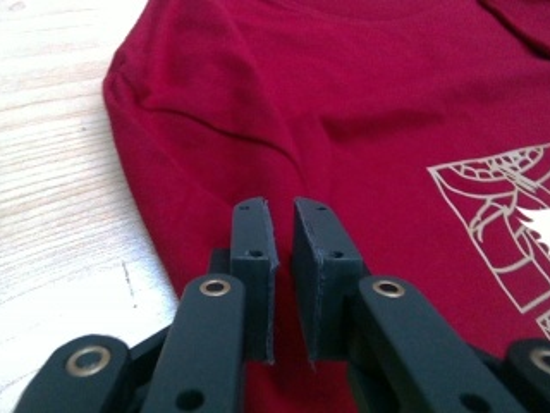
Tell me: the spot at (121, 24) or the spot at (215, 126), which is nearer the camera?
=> The spot at (215, 126).
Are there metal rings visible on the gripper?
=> Yes
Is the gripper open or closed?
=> The gripper is slightly open, with a narrow gap between its fingers.
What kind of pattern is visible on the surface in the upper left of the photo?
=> Wood grain
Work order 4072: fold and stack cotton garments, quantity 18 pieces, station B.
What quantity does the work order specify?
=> 18 pieces
